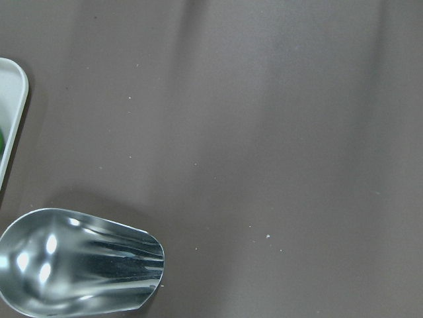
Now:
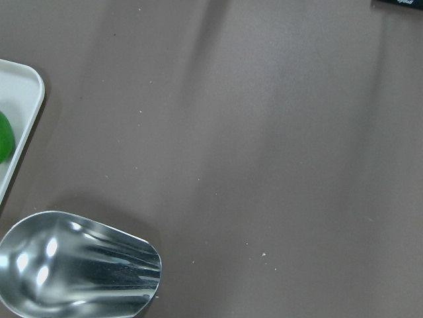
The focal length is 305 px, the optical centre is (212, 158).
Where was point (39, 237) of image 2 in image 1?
[37, 235]
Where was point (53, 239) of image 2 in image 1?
[52, 236]
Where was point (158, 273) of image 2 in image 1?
[161, 263]
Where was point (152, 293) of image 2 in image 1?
[156, 283]
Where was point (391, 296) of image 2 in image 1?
[402, 270]
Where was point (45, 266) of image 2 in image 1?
[47, 263]
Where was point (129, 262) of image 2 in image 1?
[131, 254]
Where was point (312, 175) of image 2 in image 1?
[313, 151]
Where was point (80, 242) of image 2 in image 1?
[81, 237]
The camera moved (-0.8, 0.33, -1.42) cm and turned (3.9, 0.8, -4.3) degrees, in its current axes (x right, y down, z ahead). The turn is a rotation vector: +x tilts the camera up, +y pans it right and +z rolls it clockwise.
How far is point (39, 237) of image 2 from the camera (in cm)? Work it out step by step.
Same point in image 1: (37, 235)
Lens distortion: small
Without the rotation = (37, 235) rotated by (-3.9, -0.8, 4.3) degrees = (22, 244)
Disparity in x = 22 - 39 = -17 px
Pixels from centre = 22 - 212 = -190 px
Depth = (focal length * move right - pixels from centre * move ahead) / disparity = (305 * (-0.8) - (-190) * (-1.42)) / (-17) = (-244 - 269.8) / (-17) = -513.8 / (-17) = 30.2 cm
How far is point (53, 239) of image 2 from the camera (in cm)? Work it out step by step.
Same point in image 1: (52, 236)
Lens distortion: small
Without the rotation = (52, 236) rotated by (-3.9, -0.8, 4.3) degrees = (37, 246)
Disparity in x = 37 - 53 = -16 px
Pixels from centre = 37 - 212 = -175 px
Depth = (focal length * move right - pixels from centre * move ahead) / disparity = (305 * (-0.8) - (-175) * (-1.42)) / (-16) = (-244 - 248.5) / (-16) = -492.5 / (-16) = 30.8 cm
